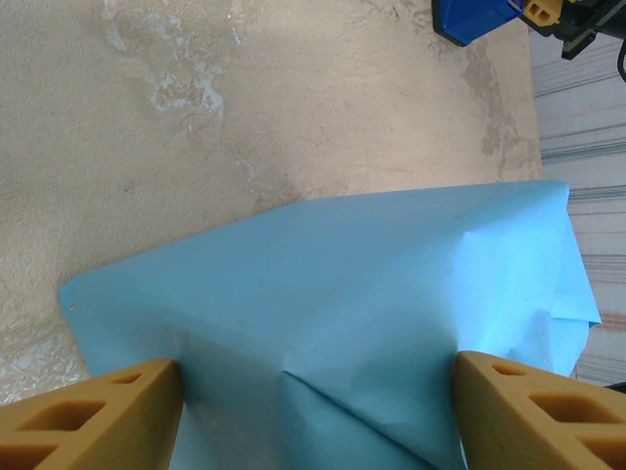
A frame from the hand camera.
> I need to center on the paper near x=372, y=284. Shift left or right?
right
